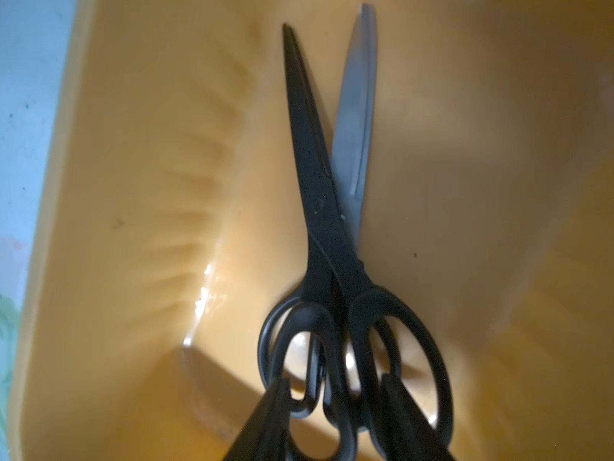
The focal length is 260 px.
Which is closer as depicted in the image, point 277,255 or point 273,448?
point 273,448

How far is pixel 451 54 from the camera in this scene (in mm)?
101

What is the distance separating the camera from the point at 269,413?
74 millimetres

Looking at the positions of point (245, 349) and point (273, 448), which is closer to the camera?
point (273, 448)

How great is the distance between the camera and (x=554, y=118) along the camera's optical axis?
9.3 cm

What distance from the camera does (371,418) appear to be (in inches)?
3.72

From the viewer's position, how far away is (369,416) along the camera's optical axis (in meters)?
0.095

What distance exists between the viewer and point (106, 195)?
3.52 inches

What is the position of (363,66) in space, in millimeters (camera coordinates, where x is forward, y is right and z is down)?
(109, 24, -64)

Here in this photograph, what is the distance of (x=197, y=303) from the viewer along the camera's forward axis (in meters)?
0.143

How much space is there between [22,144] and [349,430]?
0.764ft

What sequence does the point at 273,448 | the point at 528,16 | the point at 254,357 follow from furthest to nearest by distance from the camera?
the point at 254,357, the point at 528,16, the point at 273,448

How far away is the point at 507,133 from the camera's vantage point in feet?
0.320

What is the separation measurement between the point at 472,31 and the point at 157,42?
0.113m

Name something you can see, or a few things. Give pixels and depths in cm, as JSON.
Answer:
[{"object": "scissors", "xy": [327, 223], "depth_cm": 11.3}]

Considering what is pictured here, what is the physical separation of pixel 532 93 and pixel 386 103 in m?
0.055

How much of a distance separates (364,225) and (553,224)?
0.247ft

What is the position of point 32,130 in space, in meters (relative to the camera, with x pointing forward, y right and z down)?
(0.168, -0.159, -0.054)
